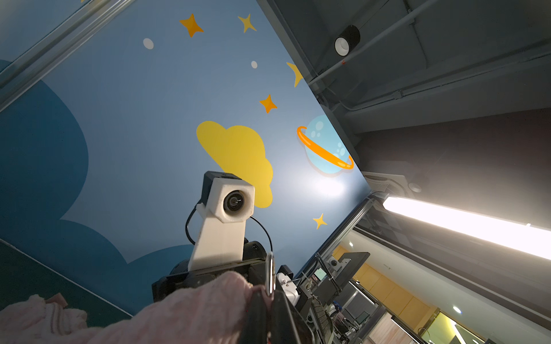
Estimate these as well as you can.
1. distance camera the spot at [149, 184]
about 58.3 cm
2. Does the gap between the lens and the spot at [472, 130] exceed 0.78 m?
yes
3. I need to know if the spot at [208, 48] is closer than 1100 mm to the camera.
yes
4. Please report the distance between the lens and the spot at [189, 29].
about 54.7 cm
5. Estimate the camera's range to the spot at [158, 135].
about 56.9 cm
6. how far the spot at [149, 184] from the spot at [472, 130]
about 245.1 cm
